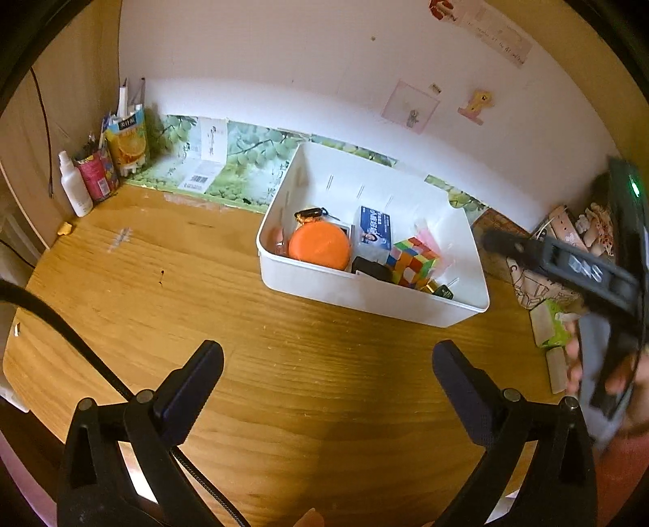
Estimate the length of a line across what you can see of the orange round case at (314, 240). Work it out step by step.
Real span ≈ 7.3 cm
Edges: (291, 235), (351, 250)
Apparent span = √((351 - 291)² + (250 - 235)²) = 62 px
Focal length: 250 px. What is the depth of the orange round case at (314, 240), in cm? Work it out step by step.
Depth = focal length · real span / apparent span = 250 · 7.3 / 62 = 29.4 cm
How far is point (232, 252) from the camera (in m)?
0.326
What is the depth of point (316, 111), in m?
0.327
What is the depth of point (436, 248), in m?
0.433
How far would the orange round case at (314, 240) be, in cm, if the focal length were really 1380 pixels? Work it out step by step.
Depth = focal length · real span / apparent span = 1380 · 7.3 / 62 = 162.5 cm
